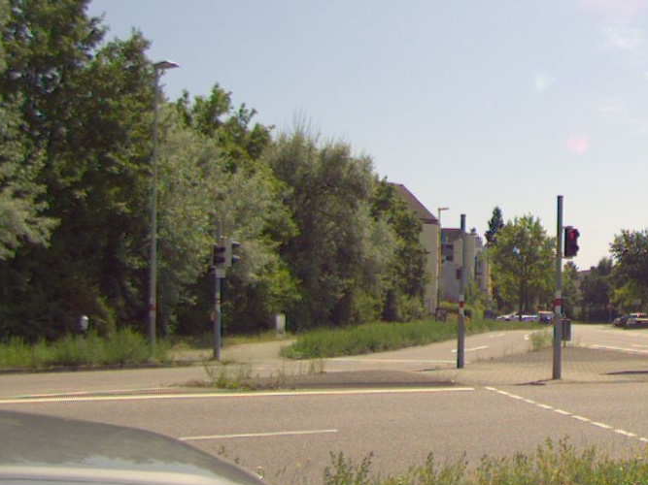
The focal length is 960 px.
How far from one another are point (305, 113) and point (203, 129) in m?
10.7

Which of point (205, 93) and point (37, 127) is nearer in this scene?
point (37, 127)

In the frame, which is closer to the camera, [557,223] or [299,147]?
[557,223]

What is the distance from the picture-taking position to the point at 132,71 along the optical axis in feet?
95.4

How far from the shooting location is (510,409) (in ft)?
40.4

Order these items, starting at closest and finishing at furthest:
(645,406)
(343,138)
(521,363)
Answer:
(645,406) → (521,363) → (343,138)

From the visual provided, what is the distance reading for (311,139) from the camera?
45868 mm

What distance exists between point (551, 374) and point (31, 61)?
1622cm

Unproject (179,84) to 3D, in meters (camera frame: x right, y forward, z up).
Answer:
(-4.93, 36.91, 5.41)

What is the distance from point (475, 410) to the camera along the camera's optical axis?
39.6 ft

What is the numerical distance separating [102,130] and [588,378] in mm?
16308

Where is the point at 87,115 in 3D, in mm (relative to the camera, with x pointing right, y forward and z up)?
(-6109, 28190, 3241)

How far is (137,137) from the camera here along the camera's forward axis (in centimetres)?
2891

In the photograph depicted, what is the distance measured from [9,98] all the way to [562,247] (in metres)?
13.0

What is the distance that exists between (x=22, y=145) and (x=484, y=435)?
748 inches

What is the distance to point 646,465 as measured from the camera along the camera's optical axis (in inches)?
281

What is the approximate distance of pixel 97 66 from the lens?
89.4ft

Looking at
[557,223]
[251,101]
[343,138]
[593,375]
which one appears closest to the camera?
[593,375]

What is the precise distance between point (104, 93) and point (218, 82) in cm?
1059

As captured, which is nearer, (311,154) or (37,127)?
(37,127)

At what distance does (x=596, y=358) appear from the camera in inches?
901

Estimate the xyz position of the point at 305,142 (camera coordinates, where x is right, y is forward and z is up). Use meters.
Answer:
(-0.63, 45.86, 4.44)

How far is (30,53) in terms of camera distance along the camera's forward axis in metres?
26.9
